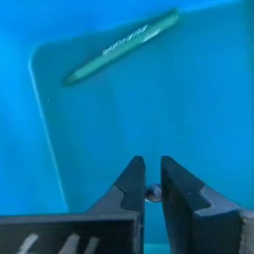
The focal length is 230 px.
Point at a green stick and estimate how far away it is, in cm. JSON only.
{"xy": [121, 45], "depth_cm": 14.4}
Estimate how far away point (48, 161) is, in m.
0.181
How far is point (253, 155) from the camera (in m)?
0.150
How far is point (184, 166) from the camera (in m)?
0.163
